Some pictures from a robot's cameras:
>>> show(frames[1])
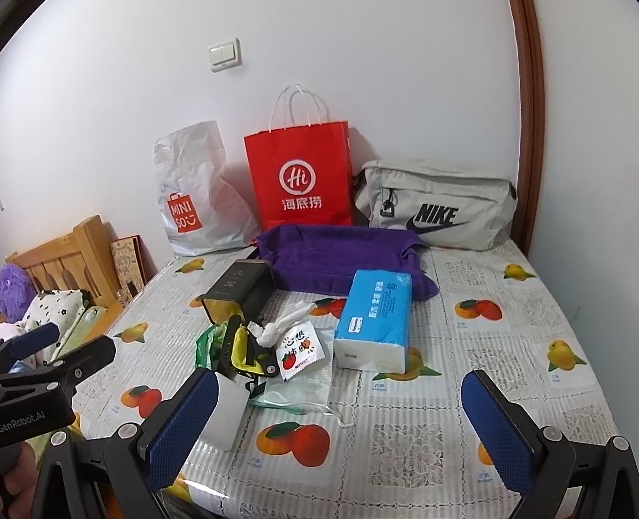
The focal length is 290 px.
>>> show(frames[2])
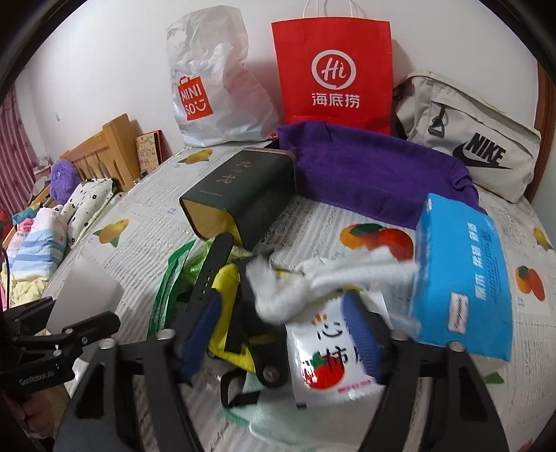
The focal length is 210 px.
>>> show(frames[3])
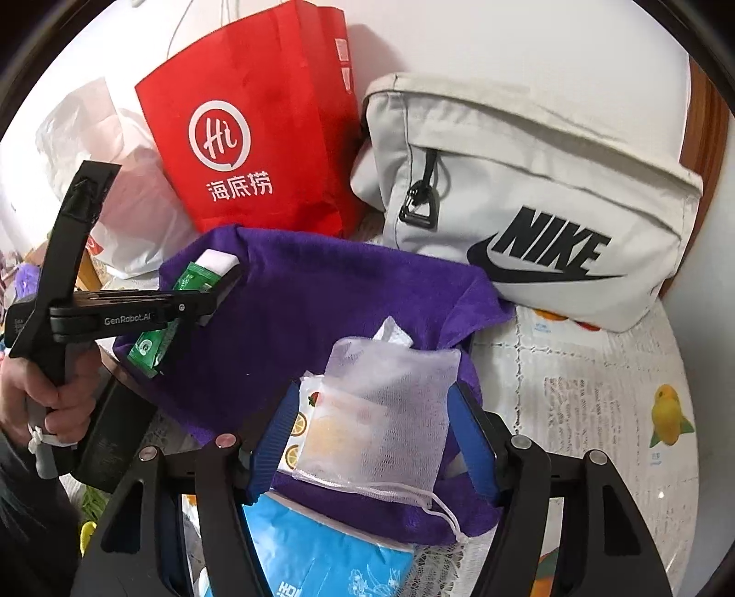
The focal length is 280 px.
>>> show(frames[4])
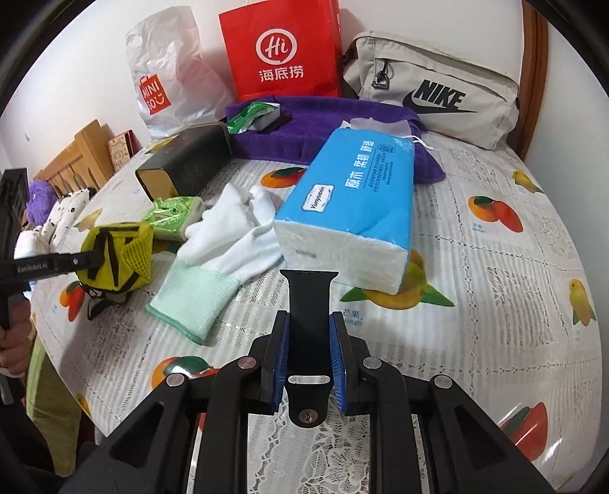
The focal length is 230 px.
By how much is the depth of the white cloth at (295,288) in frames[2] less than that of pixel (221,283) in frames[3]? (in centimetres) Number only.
13.9
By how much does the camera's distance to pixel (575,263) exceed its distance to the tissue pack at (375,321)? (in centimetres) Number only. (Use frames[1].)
12.5
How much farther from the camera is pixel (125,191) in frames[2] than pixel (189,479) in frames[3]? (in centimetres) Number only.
78.8
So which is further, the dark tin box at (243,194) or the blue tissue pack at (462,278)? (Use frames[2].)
dark tin box
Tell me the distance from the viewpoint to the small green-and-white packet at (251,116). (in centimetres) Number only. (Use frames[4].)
32.3
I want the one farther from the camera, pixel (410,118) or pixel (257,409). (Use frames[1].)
pixel (410,118)
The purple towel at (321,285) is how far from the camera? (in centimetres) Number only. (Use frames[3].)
27.0
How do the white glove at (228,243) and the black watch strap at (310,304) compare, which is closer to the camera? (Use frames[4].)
black watch strap
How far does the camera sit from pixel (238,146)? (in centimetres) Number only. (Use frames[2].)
43.5
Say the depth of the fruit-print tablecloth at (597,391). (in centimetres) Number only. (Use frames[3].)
17.4
